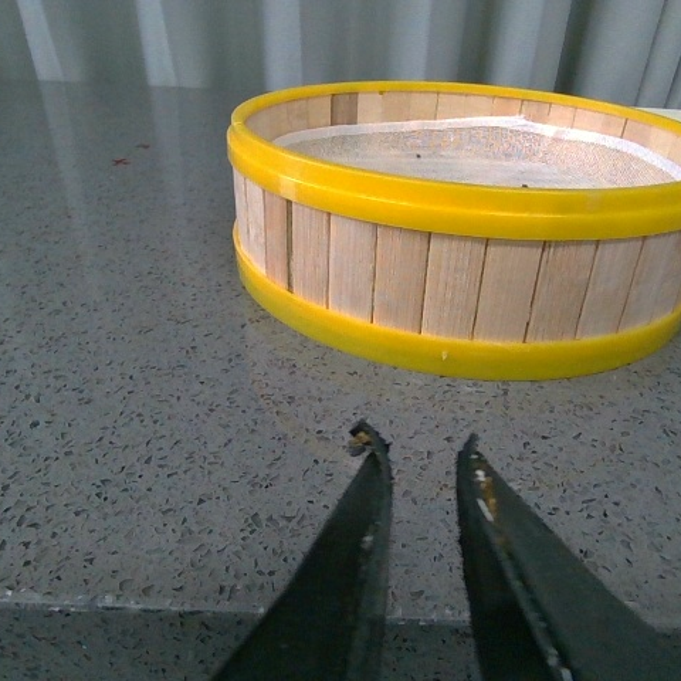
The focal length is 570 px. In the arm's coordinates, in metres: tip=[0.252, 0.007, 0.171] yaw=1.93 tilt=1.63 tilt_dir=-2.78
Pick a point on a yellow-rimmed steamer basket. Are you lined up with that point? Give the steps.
Yellow-rimmed steamer basket: pixel (443, 277)
Spot straight below the gripper: (401, 633)
Gap right in the picture: about 0.016 m
Gap up in the picture: about 0.090 m
Picture right, in the arm's axes = (cos(yaw), sin(yaw)) = (cos(1.93), sin(1.93)) = (-0.352, 0.936)
Picture up, in the arm's axes = (-sin(yaw), cos(yaw)) = (-0.936, -0.352)
Move = gap right * picture right + gap up * picture up = 0.016 * (-0.352, 0.936) + 0.090 * (-0.936, -0.352) = (-0.090, -0.017) m
Goal = tip + move = (0.252, 0.007) + (-0.090, -0.017) = (0.162, -0.010) m
Length of the move = sqrt((-0.090)^2 + (-0.017)^2) = 0.092 m
Lined up (within 0.02 m)? 0.092 >= 0.02, so no
